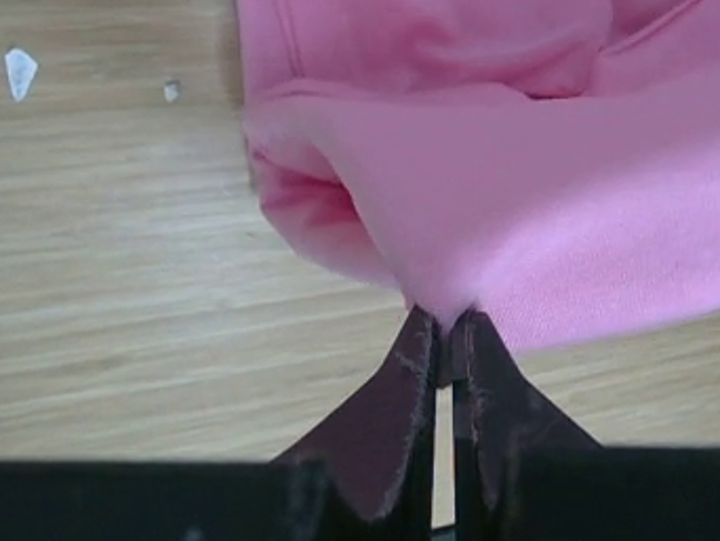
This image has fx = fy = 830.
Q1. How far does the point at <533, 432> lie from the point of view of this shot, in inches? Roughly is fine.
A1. 3 inches.

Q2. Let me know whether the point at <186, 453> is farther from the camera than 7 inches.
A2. Yes.

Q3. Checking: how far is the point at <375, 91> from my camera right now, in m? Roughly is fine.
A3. 0.30 metres.

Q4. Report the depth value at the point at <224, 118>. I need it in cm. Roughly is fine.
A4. 30 centimetres.

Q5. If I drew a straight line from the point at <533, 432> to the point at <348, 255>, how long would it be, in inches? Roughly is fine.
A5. 7 inches.

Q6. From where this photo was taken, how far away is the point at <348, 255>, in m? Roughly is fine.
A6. 0.27 metres.

